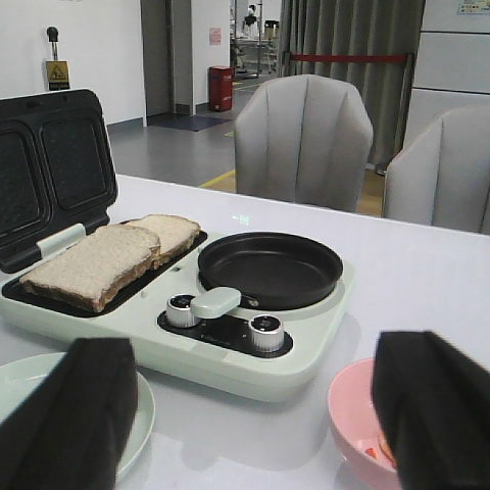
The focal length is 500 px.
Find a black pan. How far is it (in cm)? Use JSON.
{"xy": [281, 271], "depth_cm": 59.0}
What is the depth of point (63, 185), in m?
0.65
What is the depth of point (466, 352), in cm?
54.7
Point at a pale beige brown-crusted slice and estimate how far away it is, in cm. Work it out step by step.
Position in the image: (86, 276)
Opposite edges: (53, 298), (155, 234)
Apparent size = sqrt((155 - 53)**2 + (298 - 234)**2) = 120 px
True size ~ 13.1 cm
Distance = focal length * true size / apparent size = 500 * 13.1 / 120 = 54.6 cm
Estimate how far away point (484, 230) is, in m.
1.26
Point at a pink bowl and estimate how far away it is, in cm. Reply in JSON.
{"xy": [355, 426], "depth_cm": 41.2}
